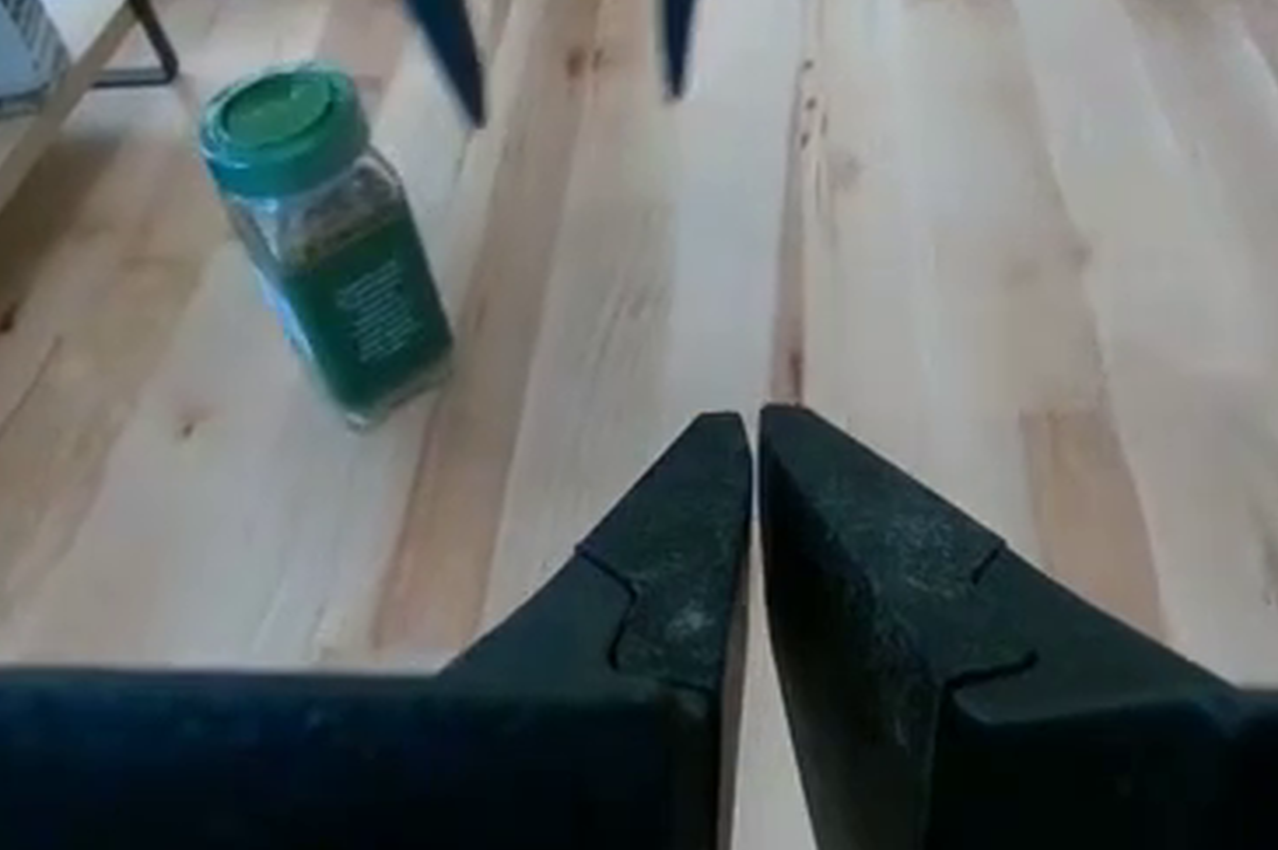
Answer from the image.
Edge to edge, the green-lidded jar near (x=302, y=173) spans 4.4 cm.
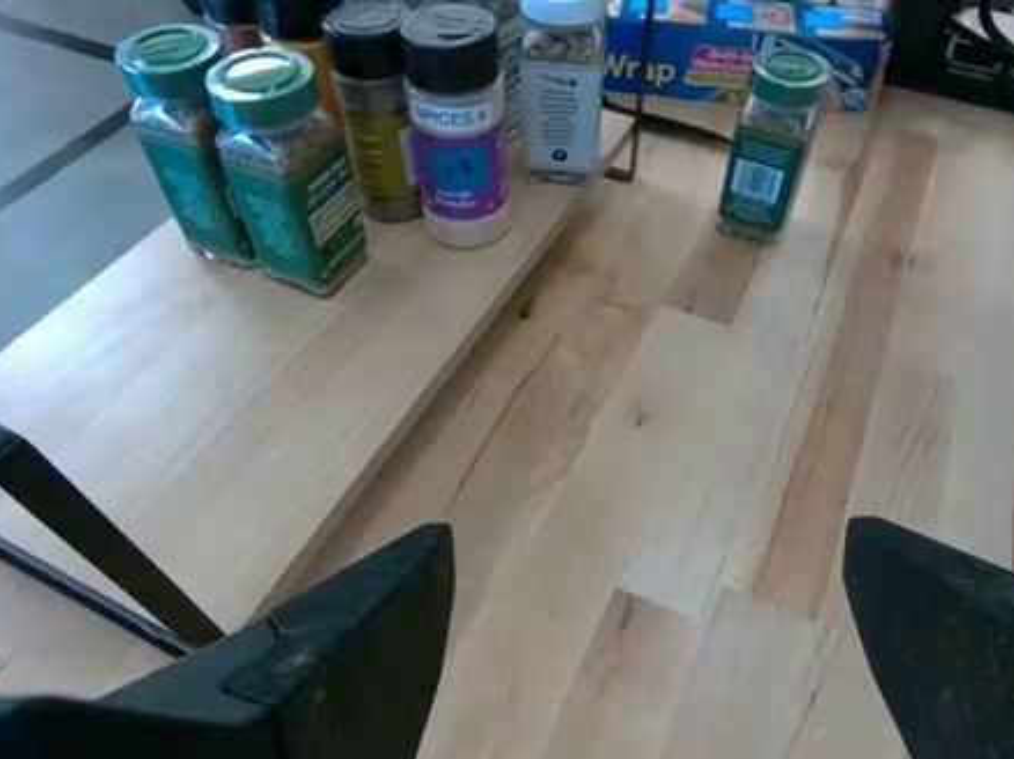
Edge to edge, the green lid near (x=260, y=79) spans 4.2 cm.
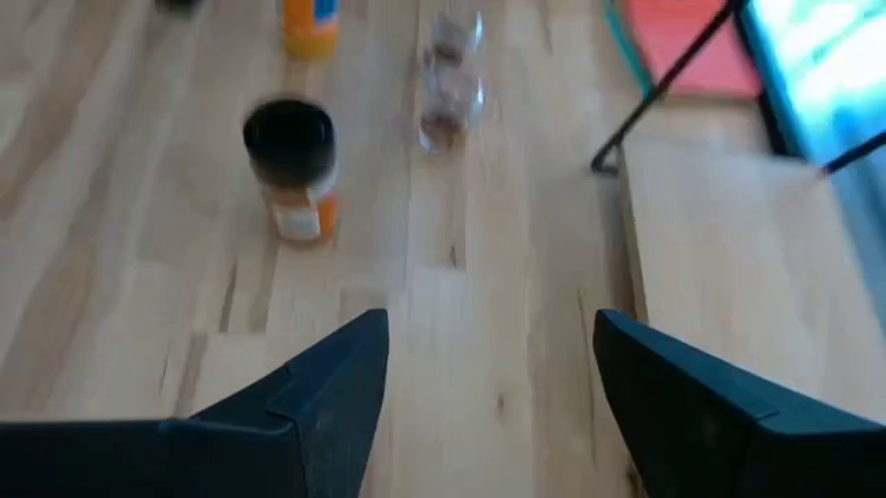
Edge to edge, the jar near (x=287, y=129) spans 4.0 cm.
